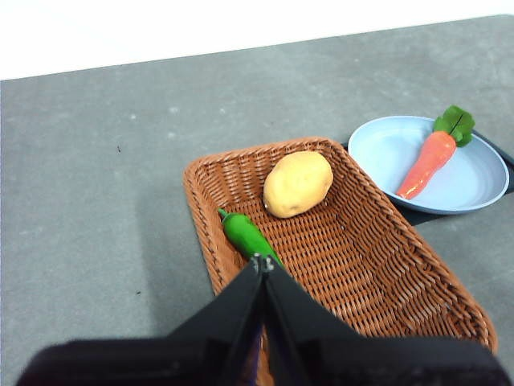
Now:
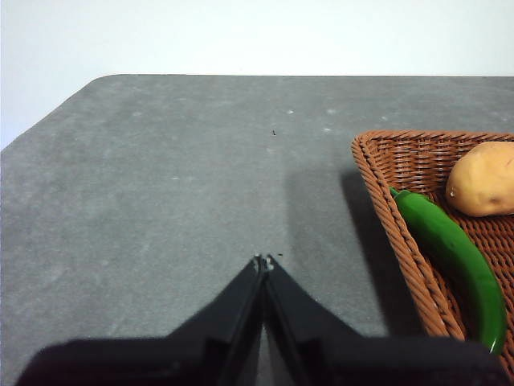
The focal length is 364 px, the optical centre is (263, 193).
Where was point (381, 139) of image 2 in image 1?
[209, 165]
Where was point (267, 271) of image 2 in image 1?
on the gripper
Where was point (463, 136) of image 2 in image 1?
[272, 148]
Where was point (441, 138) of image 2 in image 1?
[256, 154]
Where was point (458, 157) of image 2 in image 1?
[272, 166]
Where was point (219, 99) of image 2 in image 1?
[54, 111]
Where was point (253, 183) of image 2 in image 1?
[105, 219]
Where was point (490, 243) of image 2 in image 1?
[296, 238]
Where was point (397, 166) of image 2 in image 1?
[227, 182]
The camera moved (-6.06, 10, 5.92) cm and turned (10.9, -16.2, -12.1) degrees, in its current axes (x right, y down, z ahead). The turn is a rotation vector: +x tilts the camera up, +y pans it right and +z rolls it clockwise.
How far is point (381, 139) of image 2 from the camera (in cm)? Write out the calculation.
In image 1: (209, 165)
Lens distortion: small
With the camera's turn undone = (209, 165) rotated by (-10.9, 16.2, 12.1) degrees = (312, 235)
Disparity in y = 235 - 139 = 96 px
Pixels from centre = 235 - 193 = 42 px
Depth = (focal length * move down - pixels from centre * move ahead) / disparity = (364 * 10 - 42 * 5.92) / 96 = (3640 - 248.64) / 96 = 3391.36 / 96 = 35.3 cm
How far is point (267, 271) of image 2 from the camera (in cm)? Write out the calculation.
In image 1: it moves with the camera, so can't triangulate
Depth ~ 11.5 cm
